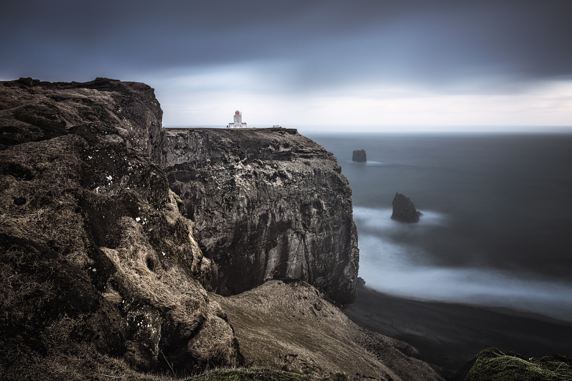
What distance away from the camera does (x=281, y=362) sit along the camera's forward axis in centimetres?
1443

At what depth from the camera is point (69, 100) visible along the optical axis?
64.3ft

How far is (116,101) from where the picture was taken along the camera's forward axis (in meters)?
22.8

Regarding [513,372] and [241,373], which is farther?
[513,372]

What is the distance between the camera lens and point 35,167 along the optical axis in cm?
1097

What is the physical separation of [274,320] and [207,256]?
391 inches

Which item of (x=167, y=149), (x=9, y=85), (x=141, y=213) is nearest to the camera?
(x=141, y=213)

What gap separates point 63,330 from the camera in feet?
22.9

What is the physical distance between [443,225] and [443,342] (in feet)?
170

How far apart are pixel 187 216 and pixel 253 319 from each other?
42.8 ft

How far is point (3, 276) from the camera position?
687 centimetres

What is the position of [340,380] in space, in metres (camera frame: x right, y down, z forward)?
(2.74, 9.63, 14.43)

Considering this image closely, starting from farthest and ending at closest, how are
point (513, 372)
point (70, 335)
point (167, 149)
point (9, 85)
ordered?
point (167, 149), point (9, 85), point (513, 372), point (70, 335)

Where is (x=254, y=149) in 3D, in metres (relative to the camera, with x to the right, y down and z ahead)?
(-4.03, -5.20, 36.12)

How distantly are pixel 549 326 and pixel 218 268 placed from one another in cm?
4417

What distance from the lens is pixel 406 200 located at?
251 feet

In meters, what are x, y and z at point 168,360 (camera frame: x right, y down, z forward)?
(-3.77, 5.46, 9.23)

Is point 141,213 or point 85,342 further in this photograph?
point 141,213

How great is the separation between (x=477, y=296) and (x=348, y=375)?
38990 mm

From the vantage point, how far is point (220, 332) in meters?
11.0

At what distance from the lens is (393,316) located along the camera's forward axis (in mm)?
37254

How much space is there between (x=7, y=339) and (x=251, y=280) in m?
26.3

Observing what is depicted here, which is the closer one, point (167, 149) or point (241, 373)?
point (241, 373)
